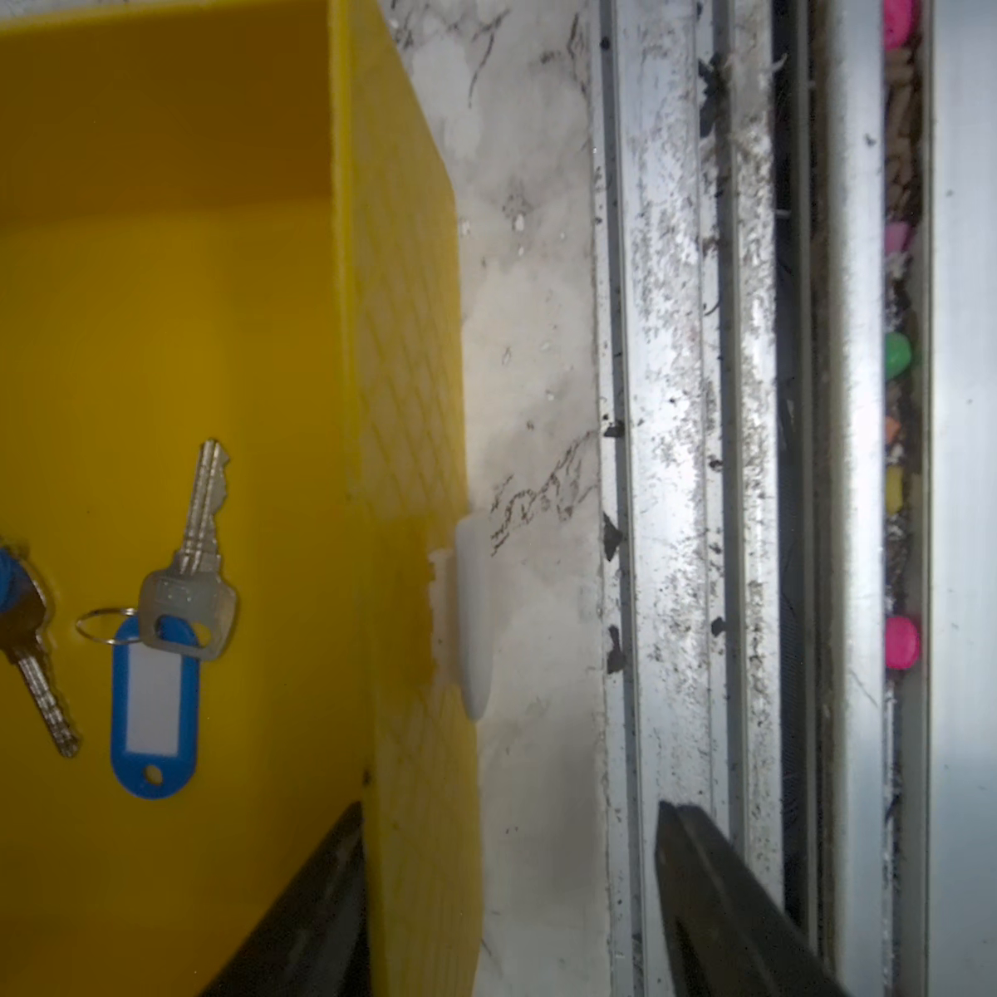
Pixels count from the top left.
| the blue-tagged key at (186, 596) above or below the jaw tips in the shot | above |
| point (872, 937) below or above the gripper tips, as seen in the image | below |
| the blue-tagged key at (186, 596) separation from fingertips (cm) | 10.8 |
